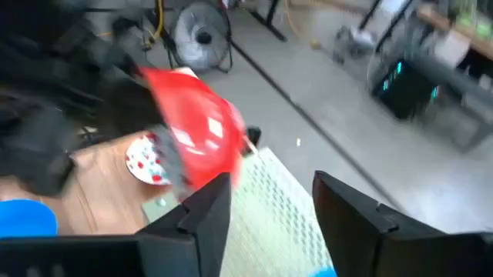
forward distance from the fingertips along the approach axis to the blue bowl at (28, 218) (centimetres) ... 20.2
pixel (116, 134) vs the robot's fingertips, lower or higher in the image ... higher
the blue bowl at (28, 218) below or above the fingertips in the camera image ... below
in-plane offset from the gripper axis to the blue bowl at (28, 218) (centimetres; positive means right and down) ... (-33.9, 18.3)
